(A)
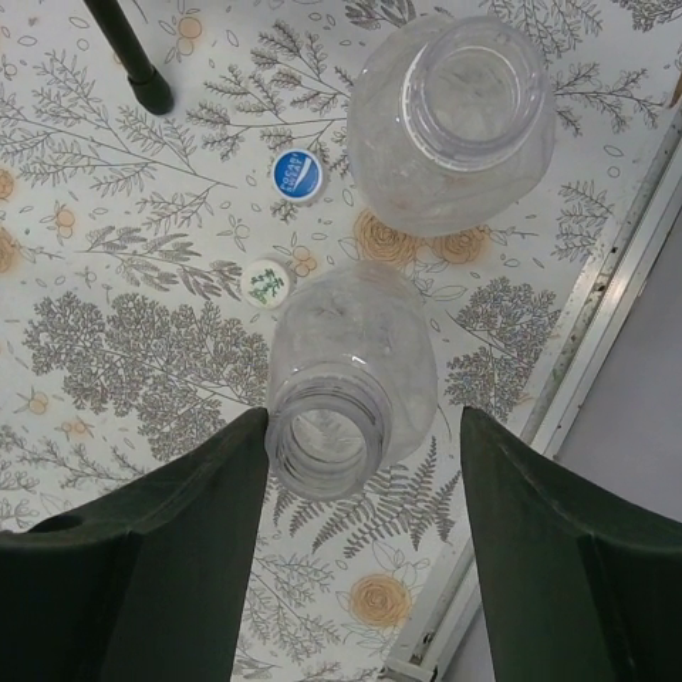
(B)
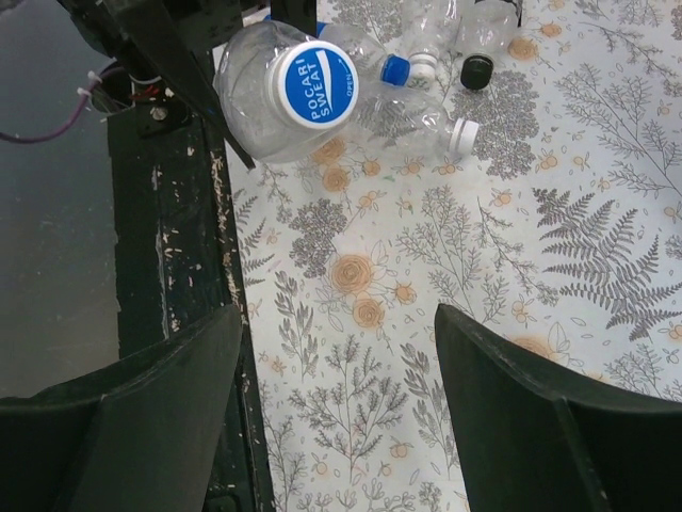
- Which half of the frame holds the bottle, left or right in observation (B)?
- right
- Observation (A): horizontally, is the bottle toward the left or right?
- right
